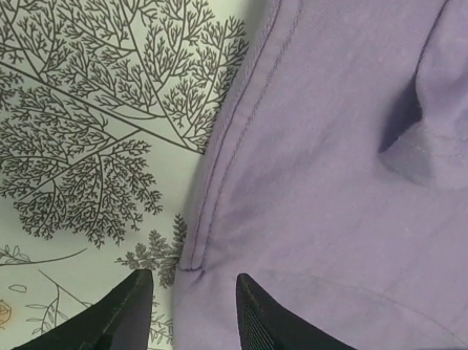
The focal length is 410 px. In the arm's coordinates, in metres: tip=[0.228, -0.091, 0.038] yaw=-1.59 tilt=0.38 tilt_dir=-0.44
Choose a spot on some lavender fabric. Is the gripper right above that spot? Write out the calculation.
Lavender fabric: at (368, 181)
Where the gripper would land: (182, 247)
Error right in the image: about 0.075 m
Error up in the image: about 0.026 m
Image right, in the arm's axes = (cos(yaw), sin(yaw)) = (cos(-1.59), sin(-1.59)) = (-0.019, -1.000)
Image up, in the arm's axes = (-sin(yaw), cos(yaw)) = (1.000, -0.019)
Move = error right * image right + error up * image up = 0.075 * (-0.019, -1.000) + 0.026 * (1.000, -0.019) = (0.025, -0.075) m
Goal = tip + move = (0.228, -0.091) + (0.025, -0.075) = (0.253, -0.166) m
Distance to move = sqrt(0.025^2 + (-0.075)^2) = 0.079 m
Lined up (within 0.02 m)? 0.079 >= 0.02, so no
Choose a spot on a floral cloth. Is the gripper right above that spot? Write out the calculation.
Floral cloth: at (42, 108)
Where the gripper would land: (182, 247)
Error right in the image: about -0.045 m
Error up in the image: about 0.058 m
Image right, in the arm's axes = (cos(yaw), sin(yaw)) = (cos(-1.59), sin(-1.59)) = (-0.019, -1.000)
Image up, in the arm's axes = (-sin(yaw), cos(yaw)) = (1.000, -0.019)
Move = error right * image right + error up * image up = -0.045 * (-0.019, -1.000) + 0.058 * (1.000, -0.019) = (0.059, 0.044) m
Goal = tip + move = (0.228, -0.091) + (0.059, 0.044) = (0.287, -0.047) m
Distance to move = sqrt(0.059^2 + 0.044^2) = 0.074 m
Lined up (within 0.02 m)? 0.074 >= 0.02, so no
